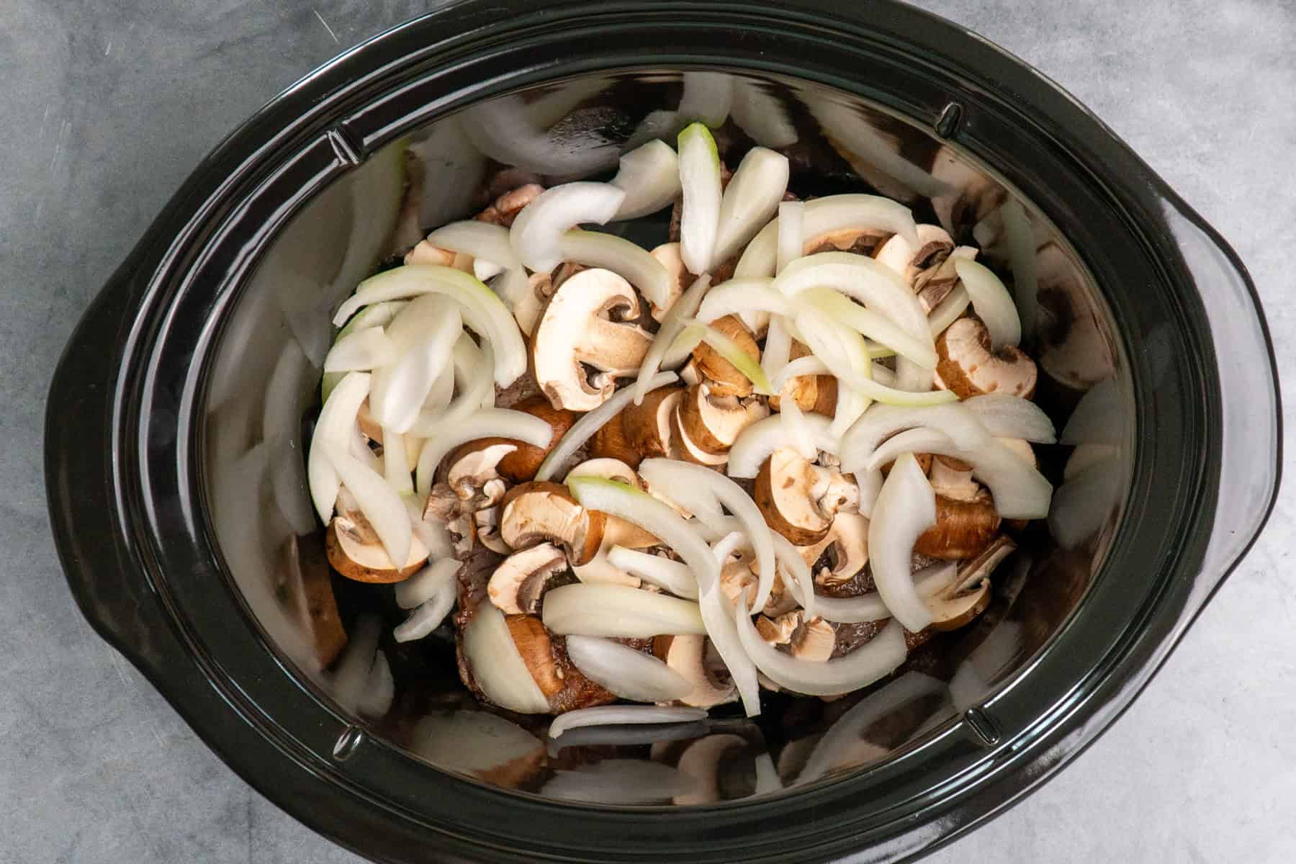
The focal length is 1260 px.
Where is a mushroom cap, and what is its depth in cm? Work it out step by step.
Position in the image: (587, 340)
Edge pixels: (561, 407), (612, 272)
Apparent span = sqrt((612 - 561)^2 + (407 - 272)^2) = 144 px
Physical span ≈ 4.7 cm
Distance = focal length * physical span / apparent span = 1260 * 4.7 / 144 = 41.1 cm
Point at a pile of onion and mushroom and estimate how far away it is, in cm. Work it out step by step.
Position in the image: (680, 439)
Edge pixels: (312, 460), (1049, 424)
Apparent span = sqrt((1049 - 312)^2 + (460 - 424)^2) = 738 px
Physical span ≈ 24.2 cm
Distance = focal length * physical span / apparent span = 1260 * 24.2 / 738 = 41.3 cm
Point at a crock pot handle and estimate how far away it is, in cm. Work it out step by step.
Position in the image: (1237, 395)
Edge pixels: (1198, 217), (1221, 582)
Apparent span = sqrt((1221 - 1198)^2 + (582 - 217)^2) = 366 px
Physical span ≈ 10.3 cm
Distance = focal length * physical span / apparent span = 1260 * 10.3 / 366 = 35.5 cm
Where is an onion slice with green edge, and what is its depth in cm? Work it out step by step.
Position in the image: (691, 554)
Edge pixels: (592, 477), (758, 713)
Apparent span = sqrt((758 - 592)^2 + (713 - 477)^2) = 289 px
Physical span ≈ 9.3 cm
Distance = focal length * physical span / apparent span = 1260 * 9.3 / 289 = 40.5 cm
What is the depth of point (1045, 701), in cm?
35.9
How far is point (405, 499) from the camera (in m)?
0.418
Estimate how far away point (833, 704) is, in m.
0.416
